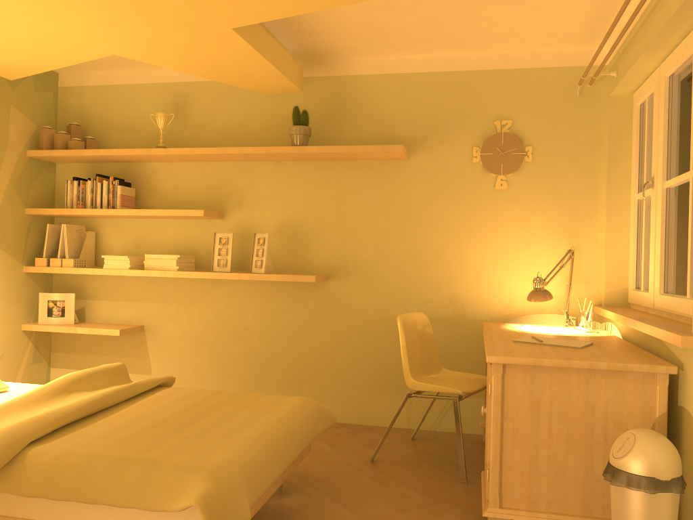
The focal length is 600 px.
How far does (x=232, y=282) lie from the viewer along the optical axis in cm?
413

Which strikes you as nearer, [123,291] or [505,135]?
[505,135]

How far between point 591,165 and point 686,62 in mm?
990

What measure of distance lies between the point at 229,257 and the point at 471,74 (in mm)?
1953

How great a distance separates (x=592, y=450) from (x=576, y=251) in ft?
5.46

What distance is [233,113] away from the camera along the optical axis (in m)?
4.14

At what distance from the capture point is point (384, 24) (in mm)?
3357

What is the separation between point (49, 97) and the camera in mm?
4339

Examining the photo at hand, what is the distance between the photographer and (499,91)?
3.77 meters

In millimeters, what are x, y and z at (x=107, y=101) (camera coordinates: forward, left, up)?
(4346, 1732, 1144)

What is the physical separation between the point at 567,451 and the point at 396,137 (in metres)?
2.28

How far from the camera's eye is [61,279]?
4.41 m

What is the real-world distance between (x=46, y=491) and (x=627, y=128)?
11.3 ft

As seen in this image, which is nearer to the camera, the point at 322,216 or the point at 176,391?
the point at 176,391

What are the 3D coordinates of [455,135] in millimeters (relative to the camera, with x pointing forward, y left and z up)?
(3825, -692, 791)

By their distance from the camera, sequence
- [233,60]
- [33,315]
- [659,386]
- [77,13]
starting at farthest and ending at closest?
1. [33,315]
2. [233,60]
3. [77,13]
4. [659,386]

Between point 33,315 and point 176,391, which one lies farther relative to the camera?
point 33,315

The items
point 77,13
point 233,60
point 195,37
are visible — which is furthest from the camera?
point 233,60

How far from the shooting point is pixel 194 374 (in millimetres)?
4186

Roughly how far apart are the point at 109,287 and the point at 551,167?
123 inches

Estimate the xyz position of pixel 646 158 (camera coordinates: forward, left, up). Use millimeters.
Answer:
(3263, -1632, 550)

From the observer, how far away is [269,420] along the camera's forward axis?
2387 mm

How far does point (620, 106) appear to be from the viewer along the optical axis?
3569 mm
